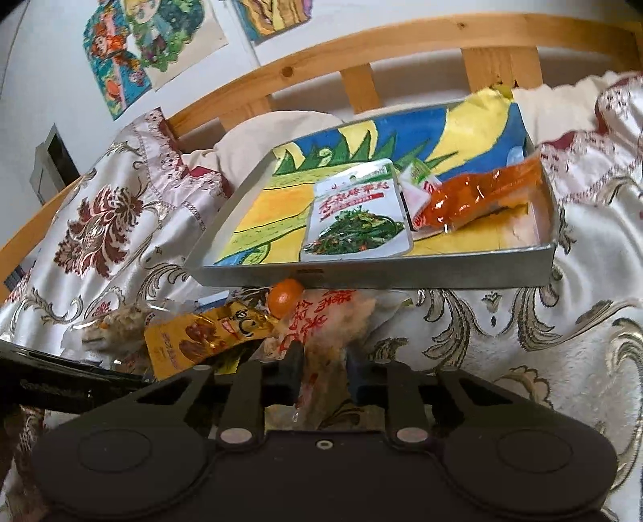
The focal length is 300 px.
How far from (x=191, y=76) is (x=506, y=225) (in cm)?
67.9

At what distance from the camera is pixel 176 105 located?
1.899 ft

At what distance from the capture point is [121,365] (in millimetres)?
245

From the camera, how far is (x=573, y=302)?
13.1 cm

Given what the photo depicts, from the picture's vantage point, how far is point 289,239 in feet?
1.024

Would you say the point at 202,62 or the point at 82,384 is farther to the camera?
the point at 202,62

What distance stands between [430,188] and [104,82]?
0.969 meters

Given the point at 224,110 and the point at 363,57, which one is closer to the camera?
the point at 363,57

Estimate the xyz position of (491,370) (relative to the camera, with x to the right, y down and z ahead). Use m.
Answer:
(0.088, 0.049, 0.136)

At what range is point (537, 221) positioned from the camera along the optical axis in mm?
171

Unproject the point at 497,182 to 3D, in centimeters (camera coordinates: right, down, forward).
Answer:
(11.8, -6.5, 17.5)

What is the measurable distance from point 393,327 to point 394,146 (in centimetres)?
24.5

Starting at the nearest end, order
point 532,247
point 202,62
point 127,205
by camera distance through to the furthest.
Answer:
point 532,247 → point 127,205 → point 202,62

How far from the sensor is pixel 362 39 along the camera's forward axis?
13.19 inches

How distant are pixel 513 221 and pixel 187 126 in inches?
24.78

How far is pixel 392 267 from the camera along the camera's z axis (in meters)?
0.192

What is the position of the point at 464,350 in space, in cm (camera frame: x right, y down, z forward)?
(8.0, 4.2, 15.5)

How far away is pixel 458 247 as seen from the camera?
202 mm

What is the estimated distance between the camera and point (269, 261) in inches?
11.92

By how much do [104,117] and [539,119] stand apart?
42.89 inches

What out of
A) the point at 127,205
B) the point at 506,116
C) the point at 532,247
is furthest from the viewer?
the point at 127,205

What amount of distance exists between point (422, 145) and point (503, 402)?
1.041 feet

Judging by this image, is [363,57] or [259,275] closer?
[259,275]
